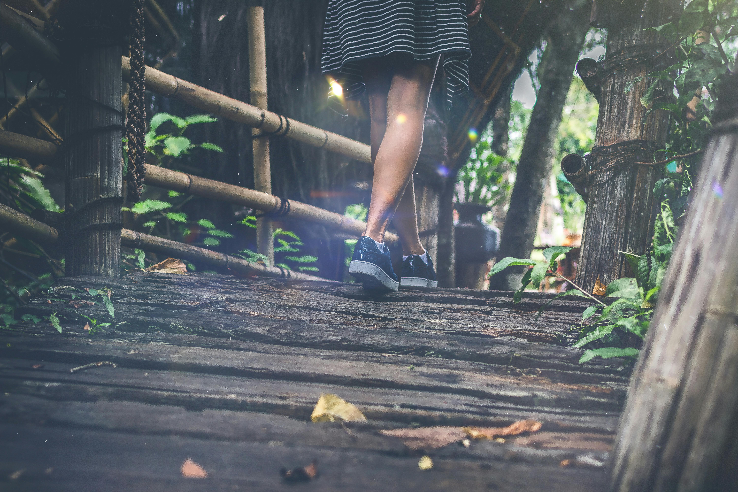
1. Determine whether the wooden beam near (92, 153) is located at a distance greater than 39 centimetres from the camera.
yes
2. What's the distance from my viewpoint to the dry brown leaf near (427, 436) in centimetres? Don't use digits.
fifty-five centimetres
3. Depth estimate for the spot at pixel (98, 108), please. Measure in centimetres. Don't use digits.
ninety-six centimetres
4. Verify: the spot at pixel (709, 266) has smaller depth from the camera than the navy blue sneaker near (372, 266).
yes
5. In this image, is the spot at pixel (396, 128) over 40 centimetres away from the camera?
yes
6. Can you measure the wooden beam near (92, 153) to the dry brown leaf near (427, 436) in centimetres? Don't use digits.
eighty-five centimetres
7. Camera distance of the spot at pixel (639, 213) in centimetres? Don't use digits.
ninety-three centimetres
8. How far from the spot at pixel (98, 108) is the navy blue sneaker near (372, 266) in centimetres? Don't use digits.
sixty-four centimetres
